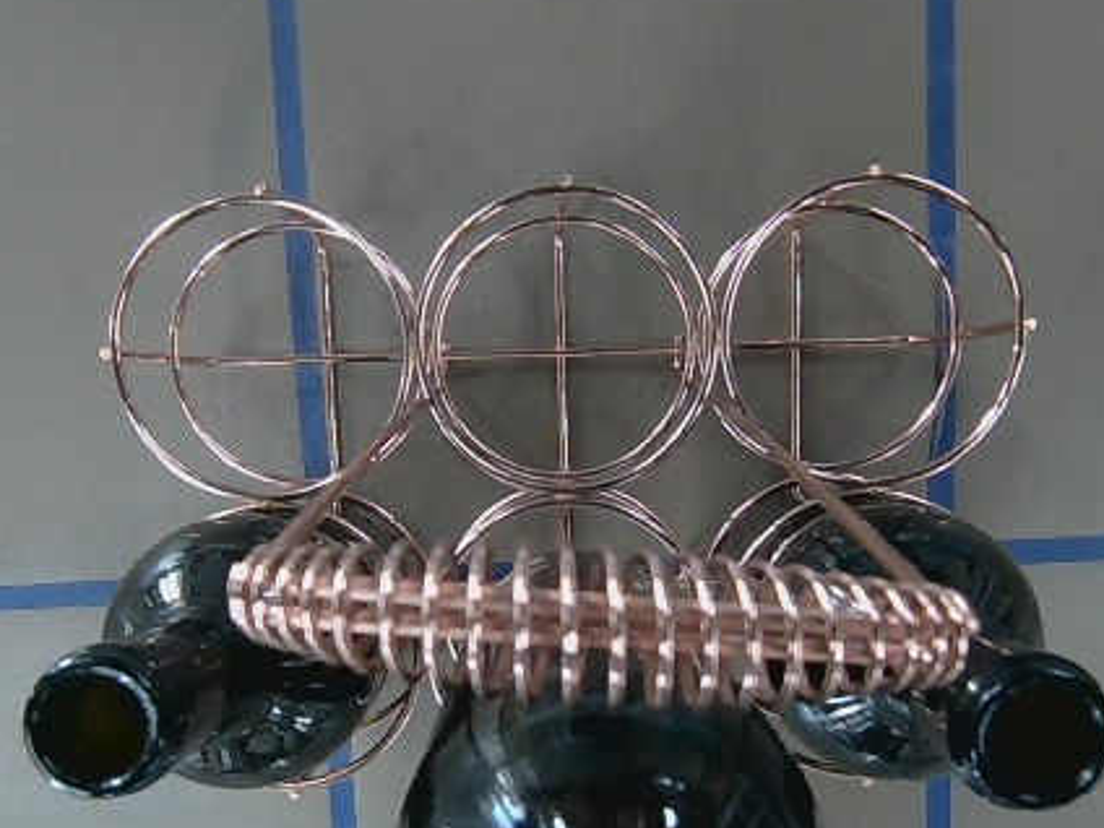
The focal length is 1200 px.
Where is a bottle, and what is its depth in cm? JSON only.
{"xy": [178, 691], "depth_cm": 22.6}
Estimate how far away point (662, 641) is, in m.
0.148
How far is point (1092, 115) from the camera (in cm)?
43.9
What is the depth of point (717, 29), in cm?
43.6
